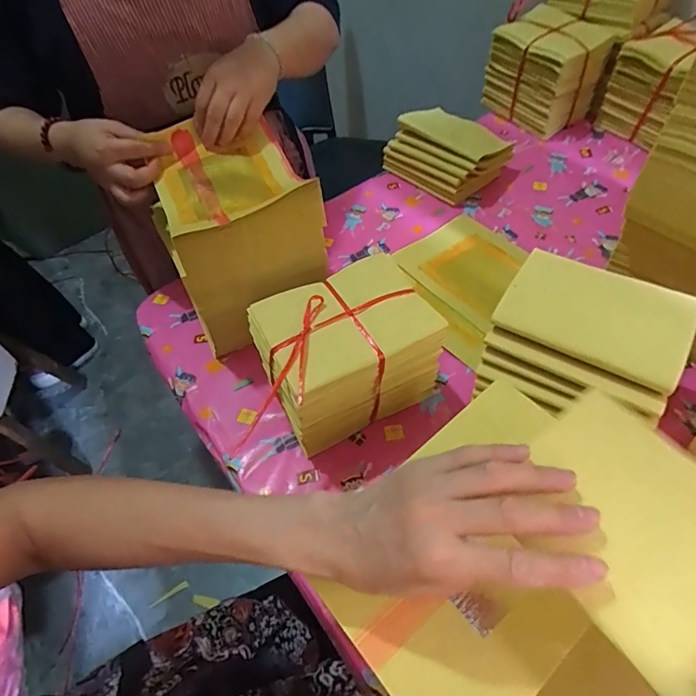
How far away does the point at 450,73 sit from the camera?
1.712 metres

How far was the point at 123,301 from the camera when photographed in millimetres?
1846

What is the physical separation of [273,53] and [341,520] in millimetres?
540

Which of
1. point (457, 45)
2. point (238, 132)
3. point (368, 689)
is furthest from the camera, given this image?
point (457, 45)

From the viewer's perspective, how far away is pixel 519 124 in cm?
85.4

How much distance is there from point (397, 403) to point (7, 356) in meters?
1.115

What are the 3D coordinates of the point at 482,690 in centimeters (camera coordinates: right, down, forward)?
(8.4, 21.4, 29.5)

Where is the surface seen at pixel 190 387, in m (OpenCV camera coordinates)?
(-0.193, 0.048, 0.577)

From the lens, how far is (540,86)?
0.778 m

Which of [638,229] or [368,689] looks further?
[638,229]

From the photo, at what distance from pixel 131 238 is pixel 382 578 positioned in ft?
2.765

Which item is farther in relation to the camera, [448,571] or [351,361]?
[351,361]

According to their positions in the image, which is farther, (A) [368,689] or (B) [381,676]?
(A) [368,689]

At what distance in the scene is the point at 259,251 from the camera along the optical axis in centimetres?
49.2

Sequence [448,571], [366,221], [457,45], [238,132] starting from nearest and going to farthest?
[448,571] < [238,132] < [366,221] < [457,45]

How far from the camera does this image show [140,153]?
555 millimetres

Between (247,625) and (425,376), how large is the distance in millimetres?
358

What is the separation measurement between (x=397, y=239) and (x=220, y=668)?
0.577m

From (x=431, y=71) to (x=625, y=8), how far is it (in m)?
1.036

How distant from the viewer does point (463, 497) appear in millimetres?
257

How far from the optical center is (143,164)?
56.4 centimetres

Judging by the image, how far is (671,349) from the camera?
412 millimetres

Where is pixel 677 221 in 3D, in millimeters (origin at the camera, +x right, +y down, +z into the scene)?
(316, -121, 453)
